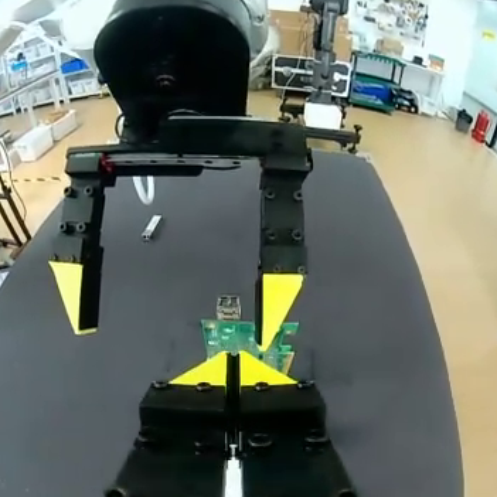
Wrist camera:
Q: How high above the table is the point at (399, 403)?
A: 0.000 m
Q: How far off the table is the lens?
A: 0.315 m
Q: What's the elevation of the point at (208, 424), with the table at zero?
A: 0.231 m
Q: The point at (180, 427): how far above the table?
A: 0.230 m
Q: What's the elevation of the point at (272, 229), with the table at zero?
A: 0.223 m
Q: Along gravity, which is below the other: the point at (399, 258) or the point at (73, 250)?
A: the point at (399, 258)
